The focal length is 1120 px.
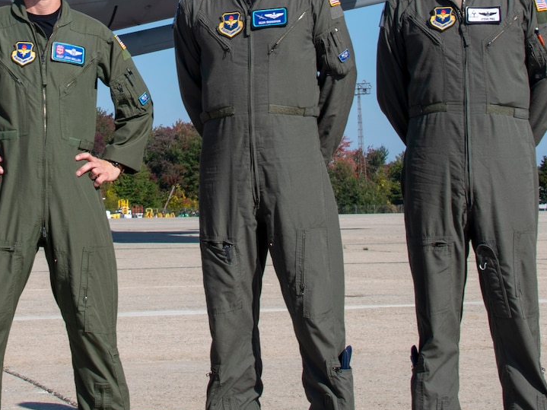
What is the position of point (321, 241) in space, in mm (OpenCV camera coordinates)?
(157, 121, 3907)

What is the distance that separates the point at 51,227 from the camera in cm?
378

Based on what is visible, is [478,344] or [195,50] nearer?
[195,50]

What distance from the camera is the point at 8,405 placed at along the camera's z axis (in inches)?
190

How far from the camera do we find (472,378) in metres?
5.70

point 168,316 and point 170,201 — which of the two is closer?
point 168,316

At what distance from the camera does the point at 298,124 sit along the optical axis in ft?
12.9

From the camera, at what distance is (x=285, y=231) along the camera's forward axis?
3855 mm

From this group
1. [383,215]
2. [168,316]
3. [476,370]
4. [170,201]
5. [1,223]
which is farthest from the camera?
[170,201]

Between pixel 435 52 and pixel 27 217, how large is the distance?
1.55 meters

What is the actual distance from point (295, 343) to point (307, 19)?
3.14 m

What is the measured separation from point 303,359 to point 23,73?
138cm

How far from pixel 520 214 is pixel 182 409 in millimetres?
1709

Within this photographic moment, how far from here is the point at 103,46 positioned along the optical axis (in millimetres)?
4022

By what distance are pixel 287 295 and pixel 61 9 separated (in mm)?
1296

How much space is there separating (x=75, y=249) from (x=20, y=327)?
331 cm

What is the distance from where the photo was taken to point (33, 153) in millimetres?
3782

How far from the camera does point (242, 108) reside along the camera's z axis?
391 cm

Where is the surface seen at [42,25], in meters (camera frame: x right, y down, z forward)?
(-0.82, -0.64, 3.91)

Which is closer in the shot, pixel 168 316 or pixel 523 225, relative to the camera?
pixel 523 225

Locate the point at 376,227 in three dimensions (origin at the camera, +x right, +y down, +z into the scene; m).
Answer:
(1.84, 0.38, 21.04)

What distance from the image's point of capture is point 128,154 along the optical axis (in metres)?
4.07

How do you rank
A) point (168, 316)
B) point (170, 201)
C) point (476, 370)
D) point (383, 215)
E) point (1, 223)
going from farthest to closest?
1. point (170, 201)
2. point (383, 215)
3. point (168, 316)
4. point (476, 370)
5. point (1, 223)
